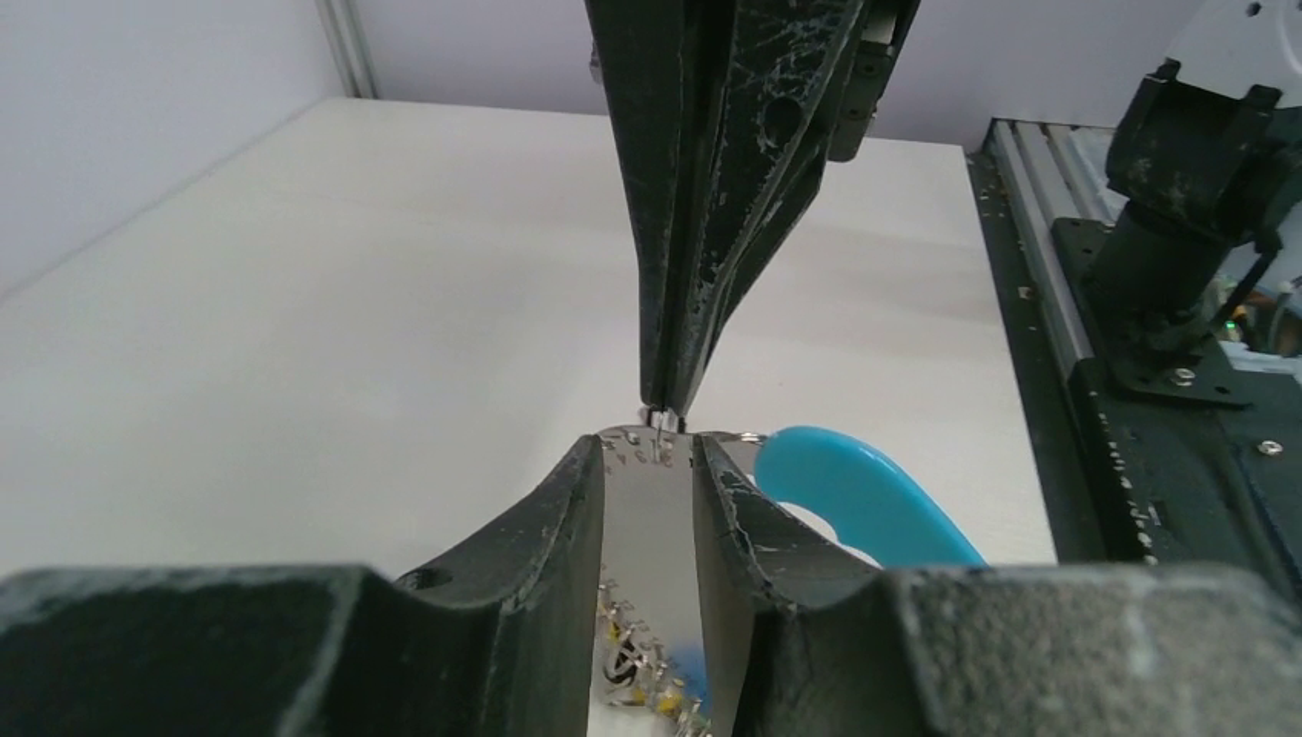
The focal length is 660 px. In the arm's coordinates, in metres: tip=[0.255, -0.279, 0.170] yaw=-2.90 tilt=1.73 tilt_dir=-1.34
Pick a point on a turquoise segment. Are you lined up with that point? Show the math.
Turquoise segment: at (825, 472)
Spot straight below the gripper: (651, 518)
Offset right in the image: about 0.047 m
Offset up in the image: about 0.013 m
Image right, in the arm's axes = (cos(yaw), sin(yaw)) = (cos(-2.90), sin(-2.90)) = (-0.971, -0.239)
Image up, in the arm's axes = (-sin(yaw), cos(yaw)) = (0.239, -0.971)
Move = offset right * image right + offset up * image up = 0.047 * (-0.971, -0.239) + 0.013 * (0.239, -0.971) = (-0.043, -0.024) m
Goal = tip + move = (0.255, -0.279) + (-0.043, -0.024) = (0.212, -0.303) m
Distance to move = sqrt((-0.043)^2 + (-0.024)^2) = 0.049 m
Lined up (within 0.02 m)? 0.049 >= 0.02, so no
